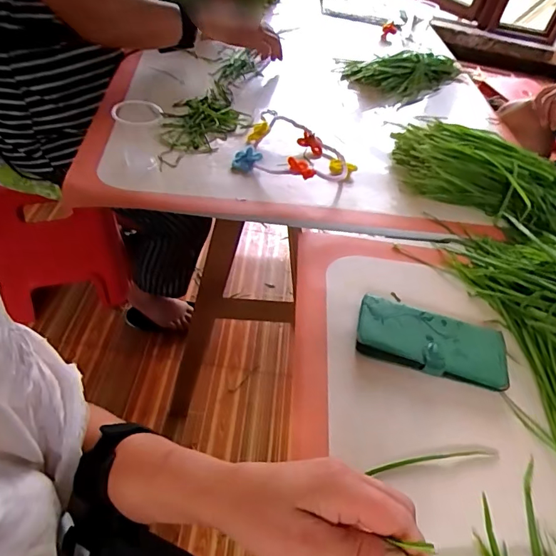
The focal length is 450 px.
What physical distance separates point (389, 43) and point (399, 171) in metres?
0.64

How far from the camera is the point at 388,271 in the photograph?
1.892 feet

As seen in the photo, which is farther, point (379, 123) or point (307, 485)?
point (379, 123)

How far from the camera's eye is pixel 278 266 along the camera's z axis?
5.061ft

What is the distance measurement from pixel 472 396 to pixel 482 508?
11.1 cm

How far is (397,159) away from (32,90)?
0.67 metres

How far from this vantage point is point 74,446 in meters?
0.34

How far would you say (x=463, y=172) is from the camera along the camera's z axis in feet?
2.27

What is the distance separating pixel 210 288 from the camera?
0.82 meters

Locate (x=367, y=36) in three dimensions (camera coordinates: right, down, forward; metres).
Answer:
(0.236, -0.637, 1.201)

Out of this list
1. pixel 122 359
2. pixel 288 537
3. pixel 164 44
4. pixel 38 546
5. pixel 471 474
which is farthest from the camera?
pixel 122 359

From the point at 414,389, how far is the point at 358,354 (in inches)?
2.61

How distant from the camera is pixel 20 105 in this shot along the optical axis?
84.5cm

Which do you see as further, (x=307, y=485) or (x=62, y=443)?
(x=62, y=443)

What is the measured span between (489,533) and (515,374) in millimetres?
179

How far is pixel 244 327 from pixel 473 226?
80.5cm

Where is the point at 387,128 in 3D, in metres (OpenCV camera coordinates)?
(0.204, -0.281, 0.851)

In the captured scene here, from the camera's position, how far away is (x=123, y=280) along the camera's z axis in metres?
1.35

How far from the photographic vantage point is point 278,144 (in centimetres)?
72.6

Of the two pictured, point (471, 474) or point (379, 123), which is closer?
point (471, 474)

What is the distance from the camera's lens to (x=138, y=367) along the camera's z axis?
47.97 inches

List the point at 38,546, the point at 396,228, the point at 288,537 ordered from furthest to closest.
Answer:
the point at 396,228
the point at 38,546
the point at 288,537

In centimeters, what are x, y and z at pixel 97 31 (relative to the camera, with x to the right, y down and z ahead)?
(-30.0, -41.1, 75.9)
